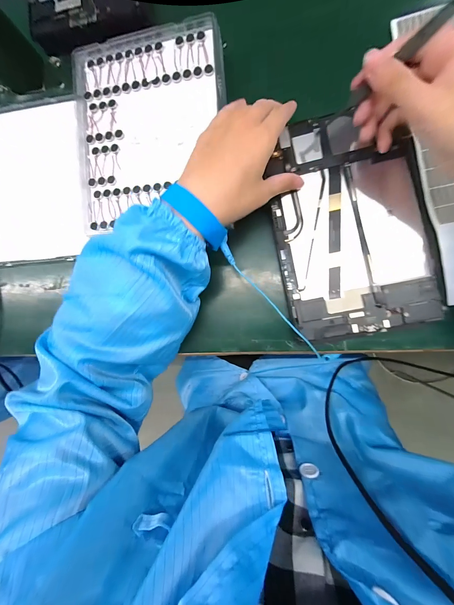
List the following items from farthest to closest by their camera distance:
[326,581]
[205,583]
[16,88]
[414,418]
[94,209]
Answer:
[414,418] > [16,88] > [94,209] > [326,581] > [205,583]

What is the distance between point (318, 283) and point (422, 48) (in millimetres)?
200

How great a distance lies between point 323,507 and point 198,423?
0.502ft

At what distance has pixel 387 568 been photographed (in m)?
0.176

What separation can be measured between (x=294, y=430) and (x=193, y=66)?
465mm

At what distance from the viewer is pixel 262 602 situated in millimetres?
184

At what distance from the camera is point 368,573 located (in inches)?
6.96

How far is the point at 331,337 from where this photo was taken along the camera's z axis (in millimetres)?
268

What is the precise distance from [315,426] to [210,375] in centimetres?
20.2

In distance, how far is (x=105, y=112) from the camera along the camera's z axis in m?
0.285

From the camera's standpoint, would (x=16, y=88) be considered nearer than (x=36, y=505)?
No

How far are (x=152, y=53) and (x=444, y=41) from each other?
269mm

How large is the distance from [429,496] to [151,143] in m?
0.432

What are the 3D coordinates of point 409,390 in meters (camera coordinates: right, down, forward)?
(0.599, 0.290, 0.837)

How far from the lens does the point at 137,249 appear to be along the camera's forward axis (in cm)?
18.8

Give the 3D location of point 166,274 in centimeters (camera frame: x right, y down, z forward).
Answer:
(-5.4, -2.5, 22.3)

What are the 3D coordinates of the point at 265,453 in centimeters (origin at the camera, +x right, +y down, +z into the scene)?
(3.2, 12.7, 21.2)

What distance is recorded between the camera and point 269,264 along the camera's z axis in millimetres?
295

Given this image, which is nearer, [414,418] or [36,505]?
[36,505]

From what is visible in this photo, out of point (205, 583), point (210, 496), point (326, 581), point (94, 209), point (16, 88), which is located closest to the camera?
point (205, 583)

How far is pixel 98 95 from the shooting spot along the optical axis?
11.26 inches

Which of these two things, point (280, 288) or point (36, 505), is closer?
point (36, 505)

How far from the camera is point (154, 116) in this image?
0.900 ft
